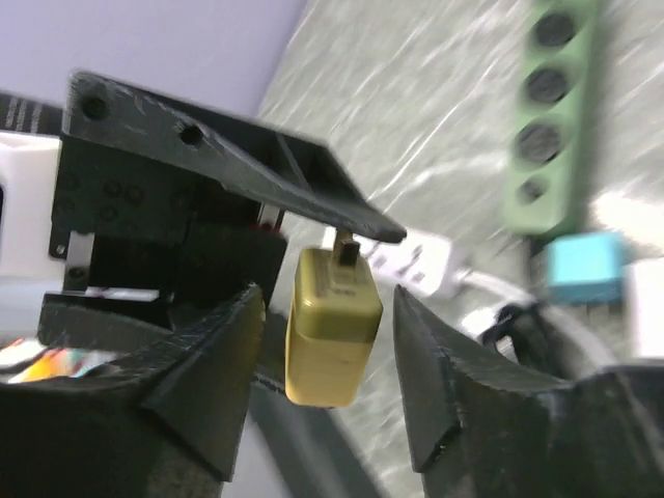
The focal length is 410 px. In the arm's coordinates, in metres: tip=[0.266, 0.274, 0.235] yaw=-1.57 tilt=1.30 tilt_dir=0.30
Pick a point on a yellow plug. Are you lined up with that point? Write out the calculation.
Yellow plug: pixel (337, 306)
Where the gripper would land if it went straight down: (545, 333)
Error right in the picture ≈ 0.020 m (measured in the arm's xy plane; from this camera angle, the point appears left of the landing spot)
Error up in the picture ≈ -0.007 m (measured in the arm's xy plane; from this camera angle, the point appears above the landing spot)
Picture right, in the arm's axes = (cos(yaw), sin(yaw)) = (cos(-1.57), sin(-1.57)) = (0.001, -1.000)
Picture up, in the arm's axes = (-sin(yaw), cos(yaw)) = (1.000, 0.001)
Move = error right × picture right + error up × picture up = 0.020 × (0.001, -1.000) + (-0.007) × (1.000, 0.001) = (-0.007, -0.020) m
New position = tip + move = (0.266, 0.274) + (-0.007, -0.020) = (0.259, 0.254) m
Distance to move = √((-0.007)² + (-0.020)²) = 0.021 m
Lined up (within 0.02 m)? 0.021 ≥ 0.02, so no
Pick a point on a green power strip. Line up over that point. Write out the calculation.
Green power strip: pixel (547, 173)
Where the gripper would land if it went straight down: (545, 333)
Error right in the picture ≈ 0.022 m
Error up in the picture ≈ 0.108 m
Picture right, in the arm's axes = (cos(yaw), sin(yaw)) = (cos(-1.57), sin(-1.57)) = (0.001, -1.000)
Picture up, in the arm's axes = (-sin(yaw), cos(yaw)) = (1.000, 0.001)
Move = error right × picture right + error up × picture up = 0.022 × (0.001, -1.000) + 0.108 × (1.000, 0.001) = (0.108, -0.022) m
New position = tip + move = (0.266, 0.274) + (0.108, -0.022) = (0.374, 0.252) m
Distance to move = √(0.108² + (-0.022)²) = 0.110 m
Lined up already (within 0.02 m)? 0.110 ≥ 0.02, so no
